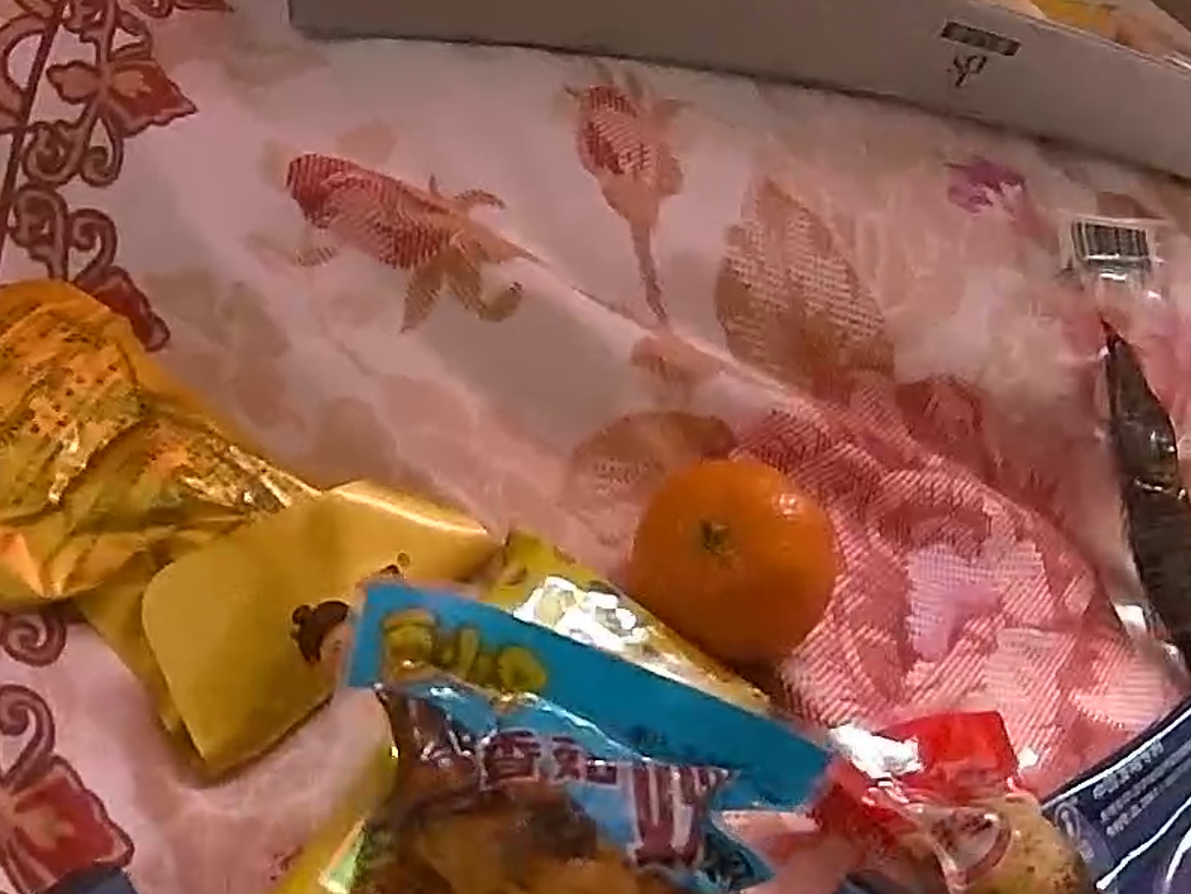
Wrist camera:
### A hand sweeping in sideways from the left side of the frame would come level with which one first, the mandarin at x=732, y=553 or the gold foil packet at x=54, y=454?
A. the gold foil packet
B. the mandarin
A

### If the mandarin at x=732, y=553 got shoved toward the gold foil packet at x=54, y=454, would it move to the right from the camera's view?
A. yes
B. no
B

